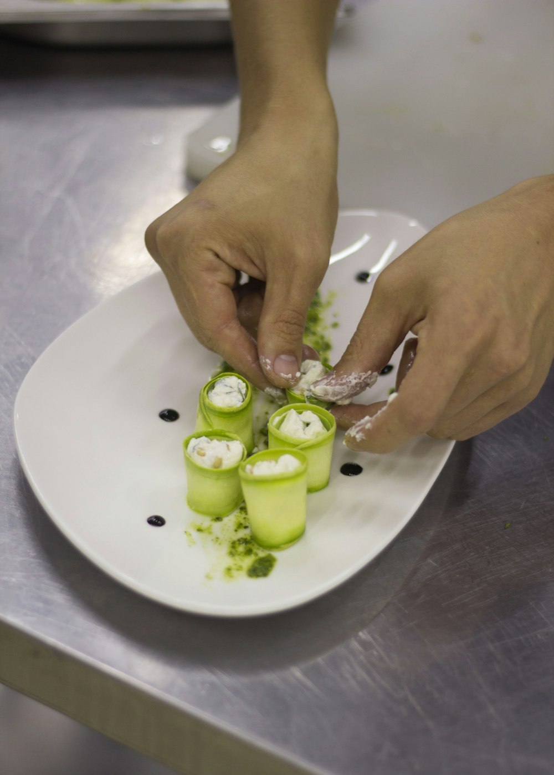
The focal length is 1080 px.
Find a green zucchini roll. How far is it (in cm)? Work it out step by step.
Location: (275, 496)
Opposite edges: (273, 449), (277, 549)
Apparent span = √((277 - 273)² + (549 - 449)²) = 100 px
Actual span ≈ 4.8 cm
Depth = focal length · actual span / apparent span = 1080 · 4.8 / 100 = 51.8 cm
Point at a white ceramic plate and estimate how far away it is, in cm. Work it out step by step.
Location: (145, 464)
Opposite edges: (18, 445), (452, 445)
Apparent span = 452 - 18 = 434 px
Actual span ≈ 22.9 cm
Depth = focal length · actual span / apparent span = 1080 · 22.9 / 434 = 57.0 cm
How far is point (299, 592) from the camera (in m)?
0.499
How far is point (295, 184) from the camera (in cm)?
61.9
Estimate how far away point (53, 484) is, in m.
0.544
